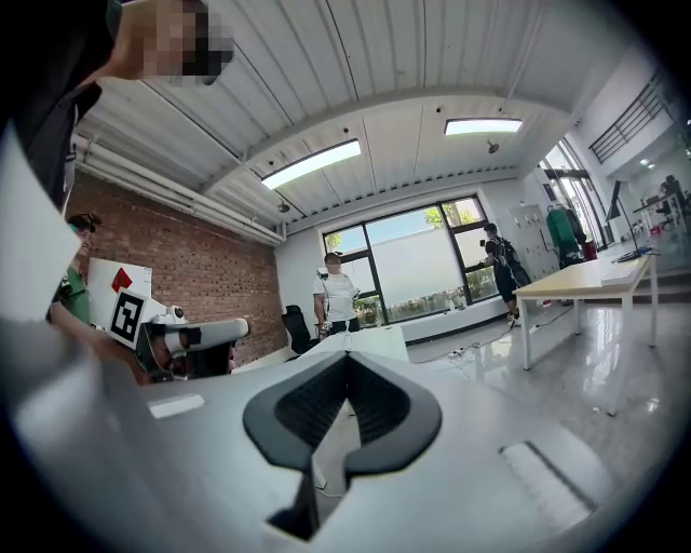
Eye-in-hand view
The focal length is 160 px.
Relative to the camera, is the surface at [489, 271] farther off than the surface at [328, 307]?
Yes
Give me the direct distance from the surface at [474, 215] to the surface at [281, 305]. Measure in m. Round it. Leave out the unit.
4.3
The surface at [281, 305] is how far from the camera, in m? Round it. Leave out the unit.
3.1
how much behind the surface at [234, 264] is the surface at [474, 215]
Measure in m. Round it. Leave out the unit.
0.5
